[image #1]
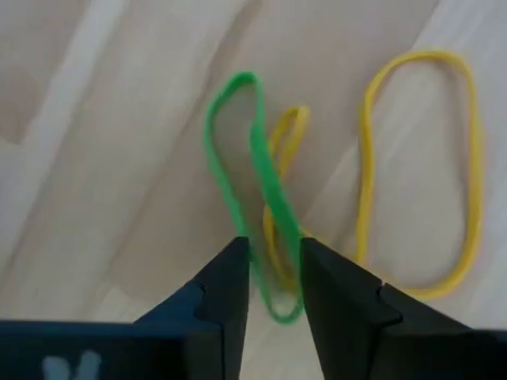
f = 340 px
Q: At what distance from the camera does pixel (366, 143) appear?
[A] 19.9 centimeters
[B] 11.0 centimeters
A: [B]
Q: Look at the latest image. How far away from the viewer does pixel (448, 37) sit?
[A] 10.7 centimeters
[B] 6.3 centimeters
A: [A]
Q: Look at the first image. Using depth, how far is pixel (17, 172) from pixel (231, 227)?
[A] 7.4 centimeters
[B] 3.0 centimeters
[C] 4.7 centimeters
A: [A]
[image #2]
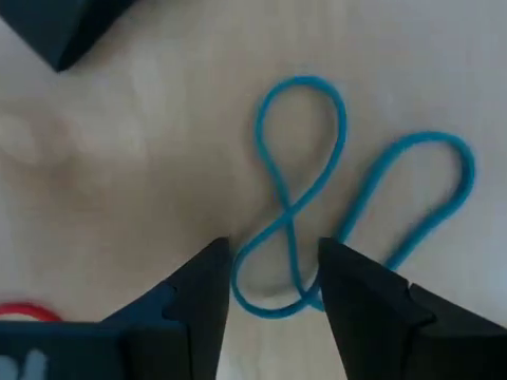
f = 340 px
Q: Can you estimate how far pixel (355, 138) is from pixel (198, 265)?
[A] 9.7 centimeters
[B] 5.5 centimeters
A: [B]
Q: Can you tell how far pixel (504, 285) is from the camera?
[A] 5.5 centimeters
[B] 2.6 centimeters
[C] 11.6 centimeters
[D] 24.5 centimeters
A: [C]
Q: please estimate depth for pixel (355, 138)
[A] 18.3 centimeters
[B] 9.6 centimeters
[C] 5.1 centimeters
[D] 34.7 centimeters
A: [B]
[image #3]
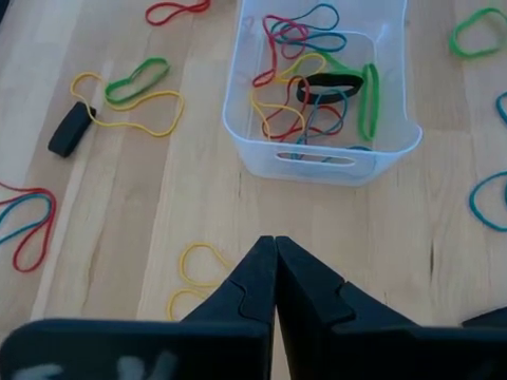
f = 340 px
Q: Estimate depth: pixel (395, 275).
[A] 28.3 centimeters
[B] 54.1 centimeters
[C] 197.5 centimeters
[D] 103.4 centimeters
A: [A]
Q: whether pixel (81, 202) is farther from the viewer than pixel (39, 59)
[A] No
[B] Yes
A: [A]
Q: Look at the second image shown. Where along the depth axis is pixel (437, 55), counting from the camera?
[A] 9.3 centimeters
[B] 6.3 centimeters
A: [A]
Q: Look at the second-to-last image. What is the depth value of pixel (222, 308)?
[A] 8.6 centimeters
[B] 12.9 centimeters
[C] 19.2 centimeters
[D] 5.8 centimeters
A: [A]
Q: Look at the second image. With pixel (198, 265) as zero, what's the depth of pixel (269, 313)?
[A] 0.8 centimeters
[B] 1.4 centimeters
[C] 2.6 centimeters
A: [C]
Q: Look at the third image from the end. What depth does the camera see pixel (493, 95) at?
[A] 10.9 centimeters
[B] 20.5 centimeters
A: [A]
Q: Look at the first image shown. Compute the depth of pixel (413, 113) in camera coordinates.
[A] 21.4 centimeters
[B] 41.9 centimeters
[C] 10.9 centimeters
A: [C]
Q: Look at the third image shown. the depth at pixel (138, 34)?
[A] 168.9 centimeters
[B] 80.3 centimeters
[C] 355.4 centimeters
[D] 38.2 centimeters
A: [D]
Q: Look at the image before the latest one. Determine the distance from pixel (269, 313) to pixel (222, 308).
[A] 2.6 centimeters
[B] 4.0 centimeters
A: [A]
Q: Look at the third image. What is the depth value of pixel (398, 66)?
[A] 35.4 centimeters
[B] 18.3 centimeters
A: [A]
